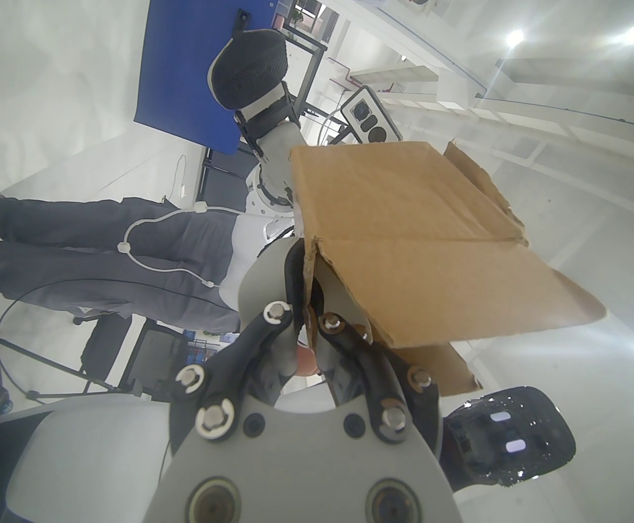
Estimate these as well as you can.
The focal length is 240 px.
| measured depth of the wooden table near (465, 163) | No wooden table visible. |
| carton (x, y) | (396, 237) |
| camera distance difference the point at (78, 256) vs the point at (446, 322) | 61.3 cm. |
